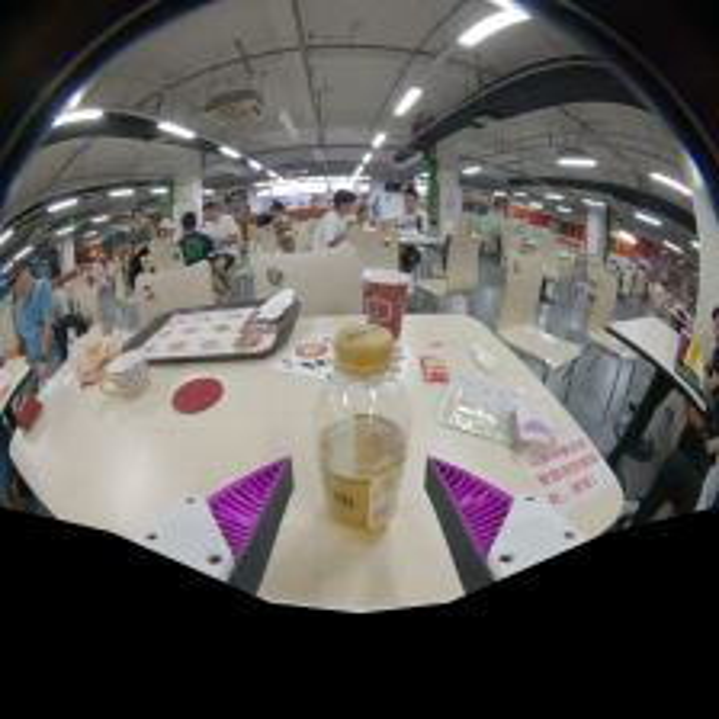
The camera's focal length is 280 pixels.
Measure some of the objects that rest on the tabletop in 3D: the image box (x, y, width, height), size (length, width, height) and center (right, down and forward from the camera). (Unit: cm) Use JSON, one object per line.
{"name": "plastic bottle", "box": [315, 324, 96, 212], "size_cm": [4.7, 4.4, 17.8], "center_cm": [0.2, 7.4, 17.3]}

